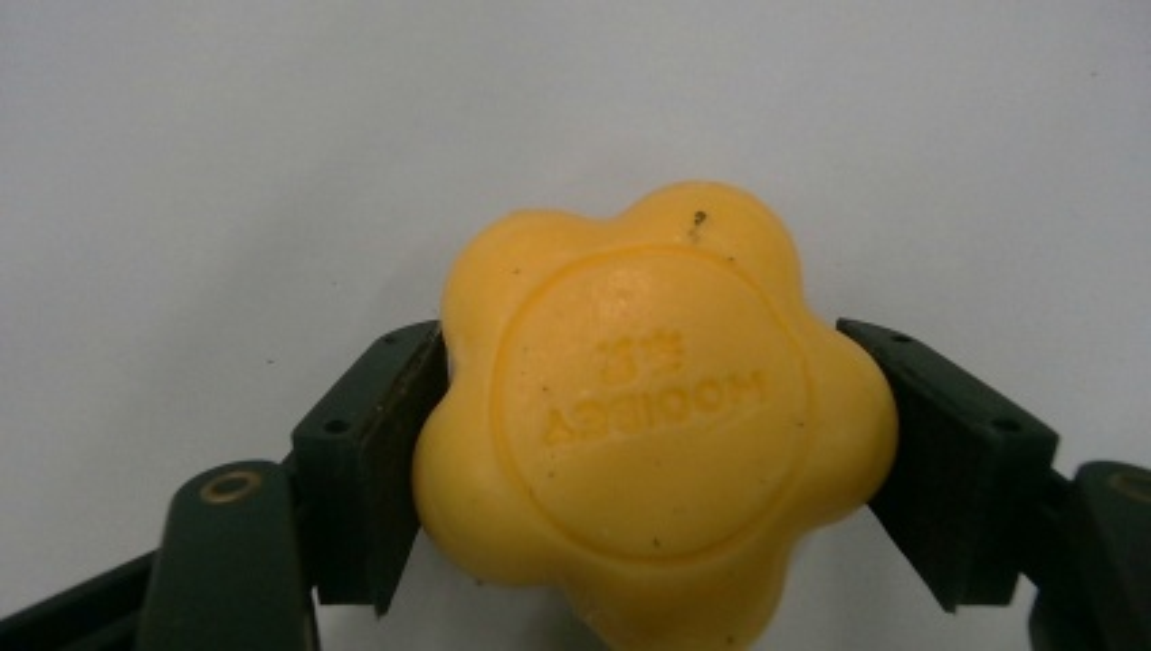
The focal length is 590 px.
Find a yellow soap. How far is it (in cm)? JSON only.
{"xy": [661, 427], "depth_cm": 6.3}
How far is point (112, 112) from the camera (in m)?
0.122
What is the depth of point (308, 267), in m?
0.113
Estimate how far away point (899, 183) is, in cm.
11.4
